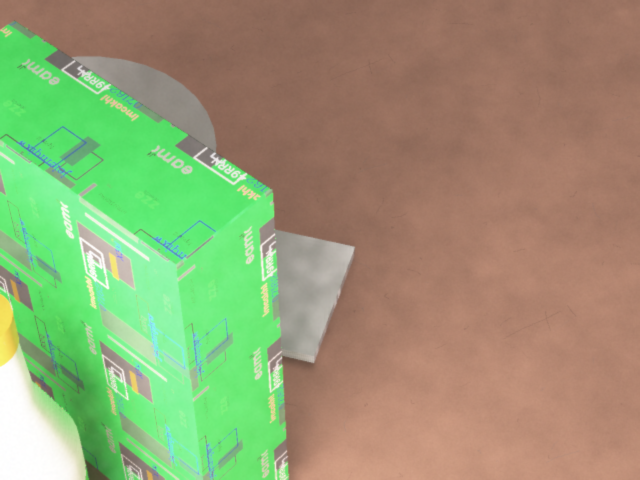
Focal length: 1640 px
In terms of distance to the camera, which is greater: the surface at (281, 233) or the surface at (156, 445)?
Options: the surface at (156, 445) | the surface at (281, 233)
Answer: the surface at (281, 233)
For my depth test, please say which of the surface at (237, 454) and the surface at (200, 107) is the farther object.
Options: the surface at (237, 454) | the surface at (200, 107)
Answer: the surface at (200, 107)
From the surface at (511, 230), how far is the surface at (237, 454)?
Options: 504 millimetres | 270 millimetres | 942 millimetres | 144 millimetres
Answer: 270 millimetres
